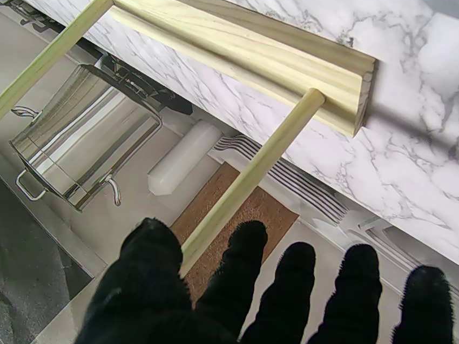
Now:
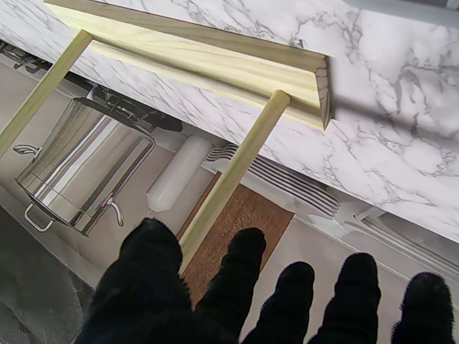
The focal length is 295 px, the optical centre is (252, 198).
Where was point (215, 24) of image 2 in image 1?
[257, 6]
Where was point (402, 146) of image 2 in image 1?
[433, 165]
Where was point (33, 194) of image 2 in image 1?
[28, 160]
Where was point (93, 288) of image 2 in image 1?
[82, 268]
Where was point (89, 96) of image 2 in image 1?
[98, 64]
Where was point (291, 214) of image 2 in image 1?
[296, 215]
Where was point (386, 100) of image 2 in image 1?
[431, 116]
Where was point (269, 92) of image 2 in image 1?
[302, 89]
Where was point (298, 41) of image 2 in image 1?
[348, 39]
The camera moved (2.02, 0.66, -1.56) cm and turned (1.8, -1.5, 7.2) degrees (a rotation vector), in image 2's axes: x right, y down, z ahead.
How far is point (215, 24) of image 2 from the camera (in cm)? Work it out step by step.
Same point in image 1: (257, 6)
Lens distortion: small
Without the rotation = (257, 6) rotated by (-1.8, 1.5, -7.2) degrees = (241, 19)
Disparity in x = 241 - 215 = 26 px
Pixels from centre = 241 - 252 = -11 px
Depth = (focal length * move right - pixels from centre * move ahead) / disparity = (295 * 2.02 - (-11) * (-1.56)) / 26 = (595.9 - 17.16) / 26 = 578.74 / 26 = 22.3 cm
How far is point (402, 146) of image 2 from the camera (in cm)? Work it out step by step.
Same point in image 1: (433, 165)
Lens distortion: small
Without the rotation = (433, 165) rotated by (-1.8, 1.5, -7.2) degrees = (438, 151)
Disparity in x = 438 - 402 = 36 px
Pixels from centre = 438 - 252 = 186 px
Depth = (focal length * move right - pixels from centre * move ahead) / disparity = (295 * 2.02 - 186 * (-1.56)) / 36 = (595.9 - (-290.16)) / 36 = 886.06 / 36 = 24.6 cm
